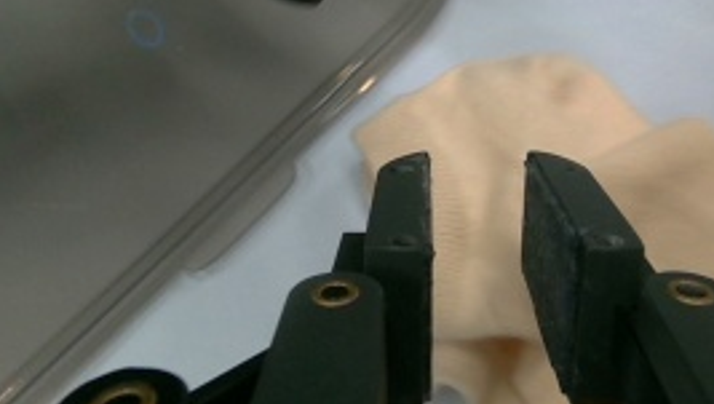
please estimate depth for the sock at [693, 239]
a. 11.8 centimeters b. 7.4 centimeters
a
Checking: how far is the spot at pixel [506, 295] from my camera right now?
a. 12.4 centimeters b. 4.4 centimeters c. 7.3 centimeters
a
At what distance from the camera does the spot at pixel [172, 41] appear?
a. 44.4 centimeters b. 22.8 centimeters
b
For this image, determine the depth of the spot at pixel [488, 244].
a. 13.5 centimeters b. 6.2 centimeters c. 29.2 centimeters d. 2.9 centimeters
a
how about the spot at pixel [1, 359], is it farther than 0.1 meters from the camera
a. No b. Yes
b
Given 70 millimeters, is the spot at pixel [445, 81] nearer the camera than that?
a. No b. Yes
a
